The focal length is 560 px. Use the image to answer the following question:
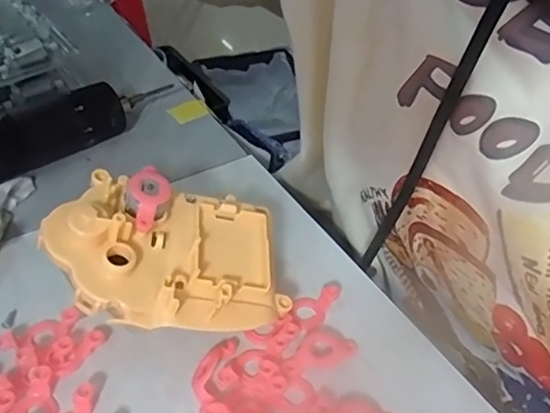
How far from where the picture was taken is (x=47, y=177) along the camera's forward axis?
1.078 ft

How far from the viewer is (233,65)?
183.4 cm

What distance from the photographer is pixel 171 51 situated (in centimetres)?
154.4

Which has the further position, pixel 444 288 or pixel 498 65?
pixel 444 288

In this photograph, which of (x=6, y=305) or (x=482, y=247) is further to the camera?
(x=6, y=305)

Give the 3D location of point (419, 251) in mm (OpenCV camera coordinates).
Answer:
(69, 22, 266)

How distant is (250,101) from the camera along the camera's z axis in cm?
175.6

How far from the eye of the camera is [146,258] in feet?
0.74

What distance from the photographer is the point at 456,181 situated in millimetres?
219

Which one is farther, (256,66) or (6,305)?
(256,66)

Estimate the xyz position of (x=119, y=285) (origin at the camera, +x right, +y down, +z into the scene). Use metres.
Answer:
(-0.060, 0.031, 0.216)

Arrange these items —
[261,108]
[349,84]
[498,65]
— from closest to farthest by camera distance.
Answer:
[498,65] → [349,84] → [261,108]

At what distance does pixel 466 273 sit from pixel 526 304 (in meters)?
0.03

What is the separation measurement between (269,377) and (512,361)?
4.27 inches

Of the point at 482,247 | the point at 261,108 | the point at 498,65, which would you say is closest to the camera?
the point at 498,65

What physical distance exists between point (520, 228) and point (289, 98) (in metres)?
1.63

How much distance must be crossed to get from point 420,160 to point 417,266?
0.229ft

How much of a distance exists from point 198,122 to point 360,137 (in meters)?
0.15

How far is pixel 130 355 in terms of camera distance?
0.24m

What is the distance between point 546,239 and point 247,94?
163.6 cm

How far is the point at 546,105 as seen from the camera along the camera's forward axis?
0.628 ft

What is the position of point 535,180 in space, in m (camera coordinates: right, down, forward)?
(0.091, -0.009, 0.195)

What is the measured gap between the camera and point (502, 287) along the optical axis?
0.22 m
